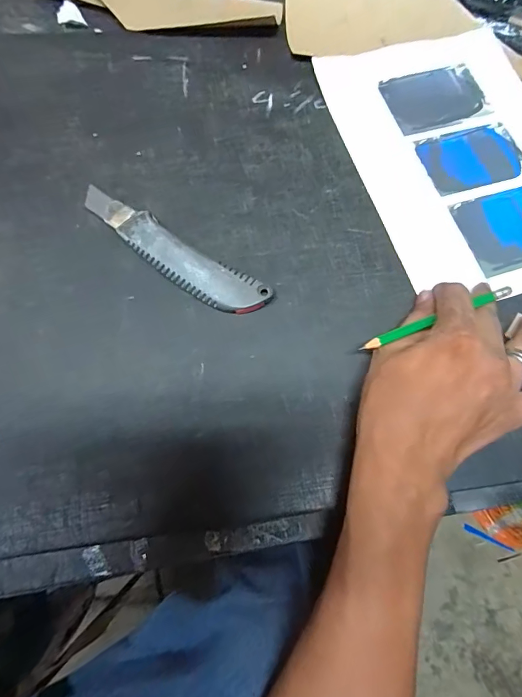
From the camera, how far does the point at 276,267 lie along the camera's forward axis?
12.93 inches

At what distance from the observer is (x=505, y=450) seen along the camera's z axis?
284mm

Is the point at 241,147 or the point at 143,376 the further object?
the point at 241,147

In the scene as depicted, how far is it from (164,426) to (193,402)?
25 millimetres

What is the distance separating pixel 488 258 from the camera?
1.071ft

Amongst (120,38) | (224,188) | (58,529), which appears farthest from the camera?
(120,38)

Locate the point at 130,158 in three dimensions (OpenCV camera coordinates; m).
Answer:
(-0.116, -0.173, 0.366)

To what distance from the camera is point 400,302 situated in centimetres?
31.4

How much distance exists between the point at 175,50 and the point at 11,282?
0.300m

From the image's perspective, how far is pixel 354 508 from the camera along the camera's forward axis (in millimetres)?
235

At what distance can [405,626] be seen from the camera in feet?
0.716

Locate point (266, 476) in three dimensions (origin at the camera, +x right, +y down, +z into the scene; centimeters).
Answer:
(0.6, 8.7, 28.3)

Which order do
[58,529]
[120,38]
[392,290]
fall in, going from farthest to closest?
[120,38], [392,290], [58,529]

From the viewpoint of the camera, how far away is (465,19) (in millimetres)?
418

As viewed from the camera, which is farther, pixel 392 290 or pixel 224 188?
pixel 224 188

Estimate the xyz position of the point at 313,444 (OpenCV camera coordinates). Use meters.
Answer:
(0.038, 0.066, 0.284)

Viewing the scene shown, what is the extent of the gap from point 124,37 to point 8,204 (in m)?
0.238

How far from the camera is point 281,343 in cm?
30.8

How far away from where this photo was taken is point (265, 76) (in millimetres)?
405

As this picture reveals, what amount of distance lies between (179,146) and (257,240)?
0.414ft

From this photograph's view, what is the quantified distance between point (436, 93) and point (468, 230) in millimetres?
167

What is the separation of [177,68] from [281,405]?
14.48 inches

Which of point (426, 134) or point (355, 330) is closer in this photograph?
point (355, 330)
